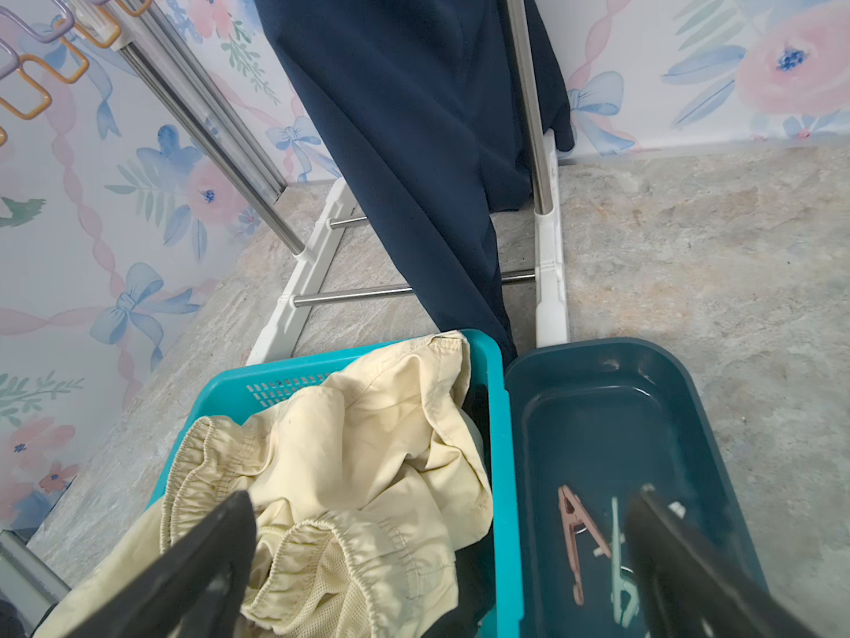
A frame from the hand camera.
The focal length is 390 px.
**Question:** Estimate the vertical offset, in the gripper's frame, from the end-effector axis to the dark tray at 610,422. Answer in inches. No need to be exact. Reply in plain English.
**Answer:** The TCP, moving up or down in the gripper's frame to center on the dark tray at 610,422, needs to go 7 inches down.

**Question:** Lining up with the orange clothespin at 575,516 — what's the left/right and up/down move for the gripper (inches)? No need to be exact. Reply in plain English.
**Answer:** 4 inches right and 9 inches down in the tool frame.

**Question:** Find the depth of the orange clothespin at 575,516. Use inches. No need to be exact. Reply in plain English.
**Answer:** It's roughly 13 inches from the lens.

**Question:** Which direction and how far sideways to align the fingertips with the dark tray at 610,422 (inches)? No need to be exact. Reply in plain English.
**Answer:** From here, 6 inches right.

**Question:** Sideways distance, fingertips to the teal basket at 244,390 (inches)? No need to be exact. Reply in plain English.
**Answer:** Something like 9 inches left.

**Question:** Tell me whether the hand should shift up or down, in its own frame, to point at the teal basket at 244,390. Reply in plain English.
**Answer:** In the gripper's frame, pointing straight at the teal basket at 244,390 requires the gripper to move down.

